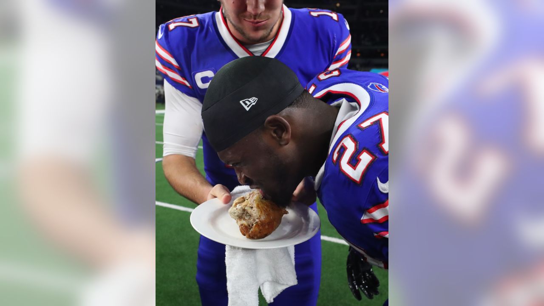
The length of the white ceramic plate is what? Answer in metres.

0.3

